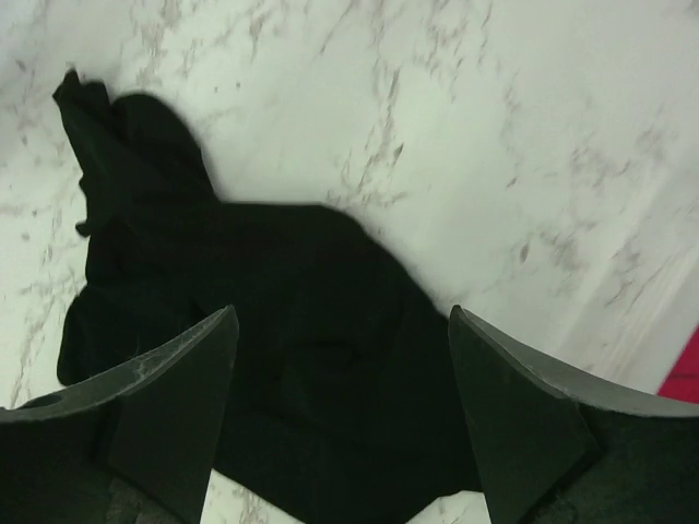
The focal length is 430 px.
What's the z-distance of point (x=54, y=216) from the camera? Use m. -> Somewhere near 0.412 meters.
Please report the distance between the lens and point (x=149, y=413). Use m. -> 0.084 meters from the camera.
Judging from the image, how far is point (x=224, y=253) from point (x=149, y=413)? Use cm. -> Best guess: 24.7 centimeters.
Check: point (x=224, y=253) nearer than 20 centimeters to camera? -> no
